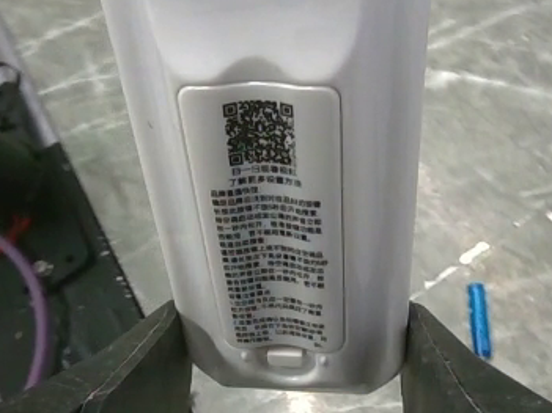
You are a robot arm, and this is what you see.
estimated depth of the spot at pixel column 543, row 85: 39.4cm
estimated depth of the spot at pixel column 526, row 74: 40.1cm
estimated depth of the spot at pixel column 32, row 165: 48.3cm
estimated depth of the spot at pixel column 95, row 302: 45.0cm
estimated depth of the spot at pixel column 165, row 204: 11.3cm
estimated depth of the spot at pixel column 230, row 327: 12.3cm
